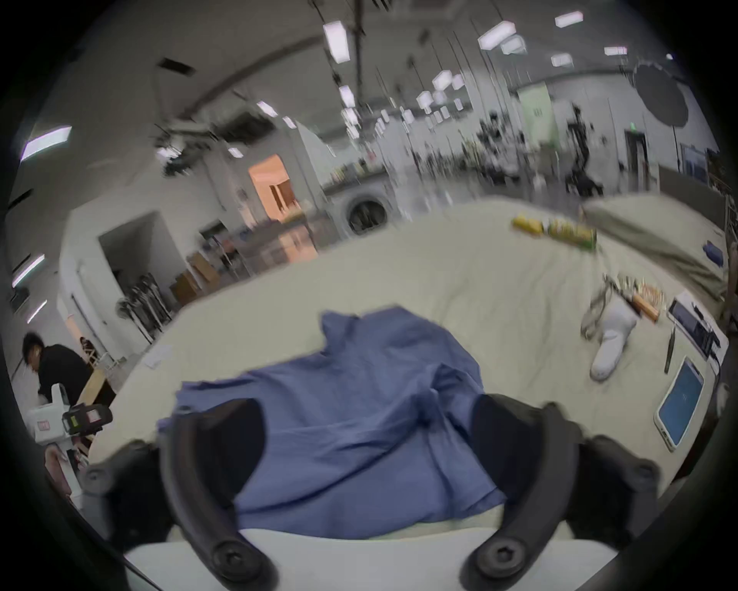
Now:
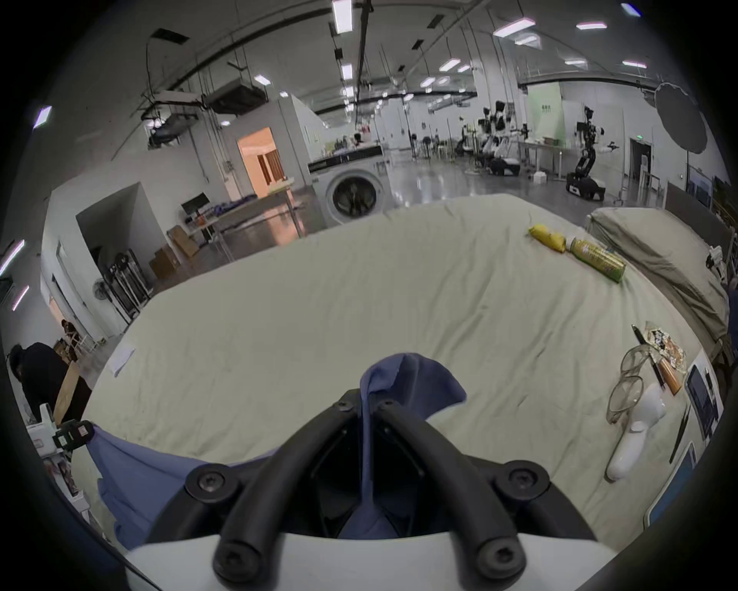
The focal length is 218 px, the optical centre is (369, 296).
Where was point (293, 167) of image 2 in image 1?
[304, 194]
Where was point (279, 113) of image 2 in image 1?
[287, 142]
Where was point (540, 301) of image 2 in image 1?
[516, 270]
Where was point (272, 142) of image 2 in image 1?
[282, 169]
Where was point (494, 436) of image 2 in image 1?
[482, 352]
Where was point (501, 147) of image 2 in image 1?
[500, 157]
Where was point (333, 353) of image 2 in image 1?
[361, 317]
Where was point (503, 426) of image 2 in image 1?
[489, 346]
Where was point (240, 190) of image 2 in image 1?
[254, 216]
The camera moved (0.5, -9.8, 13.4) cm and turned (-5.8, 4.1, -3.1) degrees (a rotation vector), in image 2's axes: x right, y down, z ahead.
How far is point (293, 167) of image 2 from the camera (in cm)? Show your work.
Same point in image 1: (304, 194)
Lens distortion: too large to triangulate
Estimated depth ≈ 548.3 cm
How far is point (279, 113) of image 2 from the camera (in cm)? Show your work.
Same point in image 1: (287, 142)
Lens distortion: too large to triangulate
Estimated depth ≈ 445.5 cm
